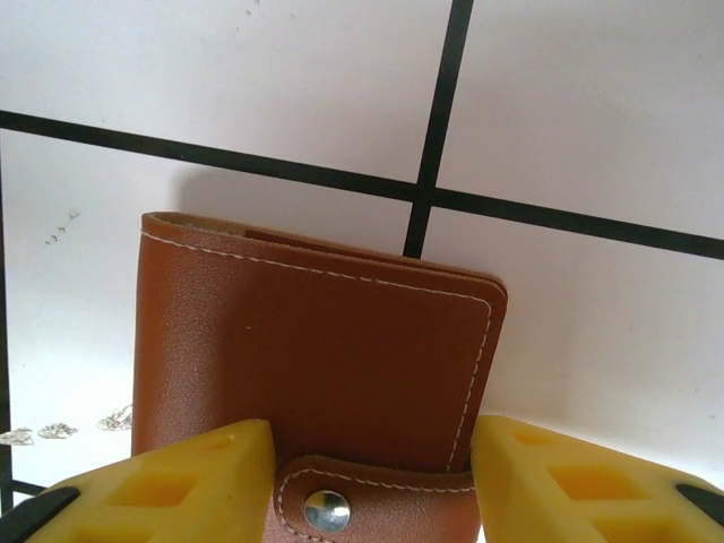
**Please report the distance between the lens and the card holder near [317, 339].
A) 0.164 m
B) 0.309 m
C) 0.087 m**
C) 0.087 m

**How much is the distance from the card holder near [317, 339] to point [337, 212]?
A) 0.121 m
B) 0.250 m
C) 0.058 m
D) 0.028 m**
D) 0.028 m

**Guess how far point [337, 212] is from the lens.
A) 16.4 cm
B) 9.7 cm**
B) 9.7 cm

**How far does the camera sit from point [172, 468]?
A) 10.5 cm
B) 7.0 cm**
B) 7.0 cm

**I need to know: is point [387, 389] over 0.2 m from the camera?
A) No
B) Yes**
A) No

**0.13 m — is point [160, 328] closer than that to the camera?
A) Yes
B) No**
A) Yes

